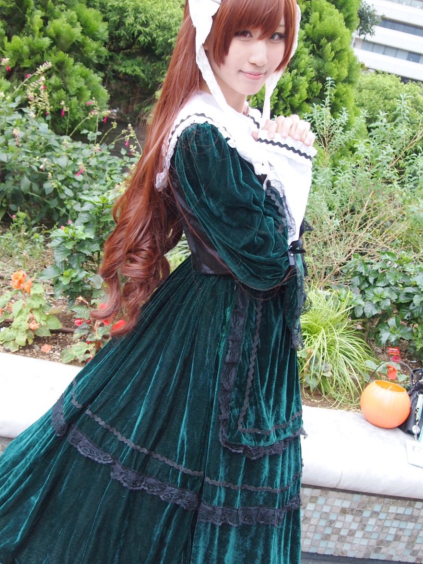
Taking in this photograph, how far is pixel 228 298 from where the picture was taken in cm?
129

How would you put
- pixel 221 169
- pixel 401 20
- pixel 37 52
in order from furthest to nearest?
pixel 401 20, pixel 37 52, pixel 221 169

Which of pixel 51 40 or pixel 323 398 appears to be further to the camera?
pixel 51 40

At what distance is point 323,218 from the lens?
3183 mm

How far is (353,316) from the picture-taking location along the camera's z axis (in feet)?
9.80

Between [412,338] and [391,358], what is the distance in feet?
0.47

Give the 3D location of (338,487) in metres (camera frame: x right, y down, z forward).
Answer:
(0.45, 0.73, 1.98)

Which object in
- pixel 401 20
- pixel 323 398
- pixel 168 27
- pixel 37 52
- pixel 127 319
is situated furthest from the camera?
pixel 401 20

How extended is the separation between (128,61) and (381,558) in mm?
5142

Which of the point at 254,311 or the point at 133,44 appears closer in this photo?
the point at 254,311

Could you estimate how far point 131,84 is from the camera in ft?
20.0

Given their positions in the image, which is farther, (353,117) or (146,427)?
(353,117)

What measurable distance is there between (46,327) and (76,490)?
1.35 meters

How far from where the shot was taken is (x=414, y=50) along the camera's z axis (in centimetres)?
4570

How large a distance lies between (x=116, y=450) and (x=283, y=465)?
0.40 metres

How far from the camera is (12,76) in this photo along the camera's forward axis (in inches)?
156

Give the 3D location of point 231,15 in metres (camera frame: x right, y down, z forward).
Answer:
(0.04, -0.54, 1.15)

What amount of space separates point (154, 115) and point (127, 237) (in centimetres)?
29

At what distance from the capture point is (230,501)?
4.11ft

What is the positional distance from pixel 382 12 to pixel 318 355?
48560mm

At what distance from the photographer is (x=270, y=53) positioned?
4.09ft

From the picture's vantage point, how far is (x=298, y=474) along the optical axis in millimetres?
1402

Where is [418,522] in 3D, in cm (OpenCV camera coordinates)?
(78, 91, 210)
